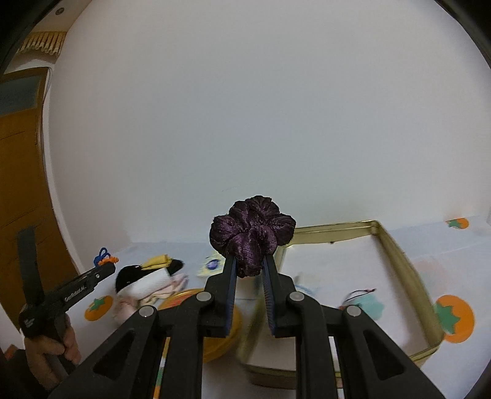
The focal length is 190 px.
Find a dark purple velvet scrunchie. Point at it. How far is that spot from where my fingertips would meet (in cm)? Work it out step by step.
Where the fingertips would meet: pixel (249, 263), depth ≈ 12.9 cm
Dark purple velvet scrunchie: pixel (254, 227), depth ≈ 12.7 cm
Ahead = object depth − fingertip depth = 12.7 − 12.9 = -0.2 cm
Right of the fingertips ≈ 0.3 cm
Down from the fingertips ≈ -2.5 cm
Straight-line distance = √(ahead² + right² + down²) = √((-0.2)² + 0.3² + (-2.5)²) = 2.5 cm
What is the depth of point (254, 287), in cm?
29.3
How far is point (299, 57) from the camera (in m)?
0.277
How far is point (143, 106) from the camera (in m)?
0.391
